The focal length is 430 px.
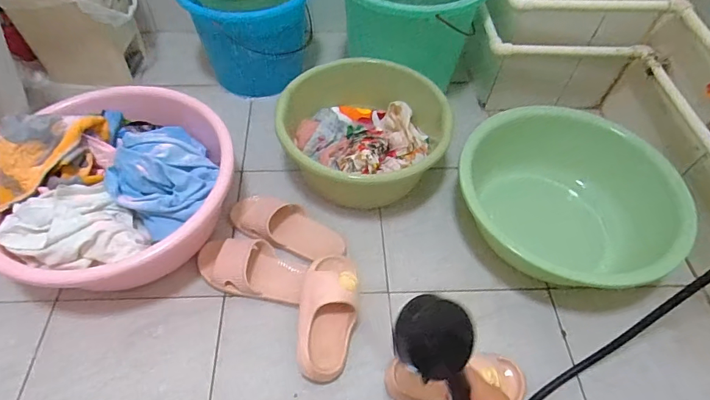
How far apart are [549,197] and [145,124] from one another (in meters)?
0.91

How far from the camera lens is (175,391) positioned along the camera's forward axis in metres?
0.70

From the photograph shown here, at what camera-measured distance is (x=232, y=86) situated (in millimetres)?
1174

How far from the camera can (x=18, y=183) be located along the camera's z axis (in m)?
0.78

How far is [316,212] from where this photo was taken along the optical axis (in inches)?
36.30

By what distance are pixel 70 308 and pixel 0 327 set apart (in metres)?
0.11

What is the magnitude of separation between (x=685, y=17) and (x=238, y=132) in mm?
992

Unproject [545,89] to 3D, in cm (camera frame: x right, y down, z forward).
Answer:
(50.7, -29.4, 116.6)

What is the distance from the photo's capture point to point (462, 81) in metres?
1.27

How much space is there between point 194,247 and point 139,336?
17.7 centimetres

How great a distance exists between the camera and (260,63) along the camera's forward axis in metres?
1.16

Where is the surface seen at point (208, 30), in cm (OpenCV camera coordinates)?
(-36.3, -42.0, 106.9)

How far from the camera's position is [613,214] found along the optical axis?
90.7 centimetres

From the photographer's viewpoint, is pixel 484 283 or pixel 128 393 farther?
pixel 484 283

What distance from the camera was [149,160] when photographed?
0.76m

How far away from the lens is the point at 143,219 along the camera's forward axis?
77.8 cm

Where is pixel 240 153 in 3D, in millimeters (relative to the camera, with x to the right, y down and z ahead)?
(-279, -112, 1052)

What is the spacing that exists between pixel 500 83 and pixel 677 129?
0.43 meters

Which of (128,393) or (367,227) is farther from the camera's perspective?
(367,227)

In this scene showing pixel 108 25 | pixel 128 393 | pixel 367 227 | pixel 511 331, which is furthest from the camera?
pixel 108 25

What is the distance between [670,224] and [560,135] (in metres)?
0.27

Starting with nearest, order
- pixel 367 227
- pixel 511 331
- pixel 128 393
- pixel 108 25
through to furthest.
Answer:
1. pixel 128 393
2. pixel 511 331
3. pixel 367 227
4. pixel 108 25

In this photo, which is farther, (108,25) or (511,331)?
(108,25)
